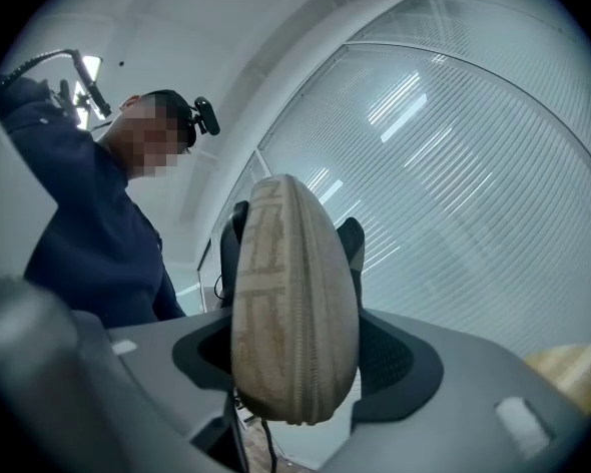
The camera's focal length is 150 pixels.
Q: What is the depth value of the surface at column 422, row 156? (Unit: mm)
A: 372 millimeters or so.
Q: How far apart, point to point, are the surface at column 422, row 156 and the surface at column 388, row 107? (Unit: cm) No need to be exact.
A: I'd say 30 centimeters.
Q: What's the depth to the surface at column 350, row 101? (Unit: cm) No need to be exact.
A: 60 centimeters from the camera.
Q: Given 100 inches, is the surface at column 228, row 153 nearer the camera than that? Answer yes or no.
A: Yes
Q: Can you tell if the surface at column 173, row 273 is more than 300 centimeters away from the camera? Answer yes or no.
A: No
